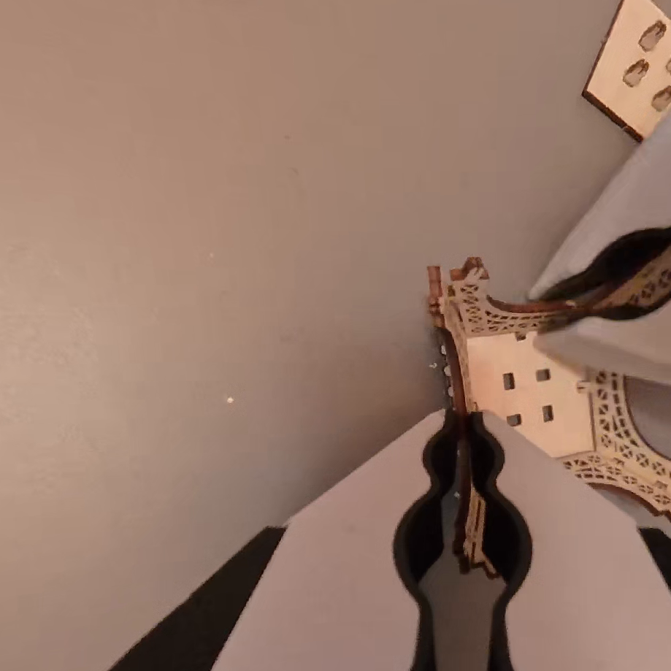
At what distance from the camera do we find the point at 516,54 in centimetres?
16.8

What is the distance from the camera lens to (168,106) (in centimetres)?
15.2

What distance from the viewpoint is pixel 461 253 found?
0.161m

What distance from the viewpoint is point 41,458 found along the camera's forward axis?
0.140 meters

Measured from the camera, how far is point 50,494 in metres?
0.139

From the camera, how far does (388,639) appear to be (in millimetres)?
70

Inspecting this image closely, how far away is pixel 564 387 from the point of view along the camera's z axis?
16.0cm

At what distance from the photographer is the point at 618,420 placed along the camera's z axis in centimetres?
15.3
